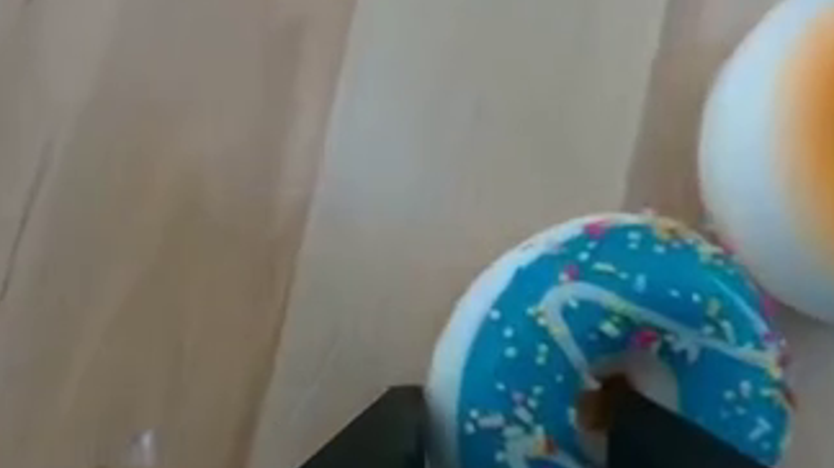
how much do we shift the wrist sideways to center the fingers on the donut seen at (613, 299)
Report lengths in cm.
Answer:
1.0 centimeters right
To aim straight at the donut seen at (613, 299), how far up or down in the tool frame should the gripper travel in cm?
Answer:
1.8 centimeters up
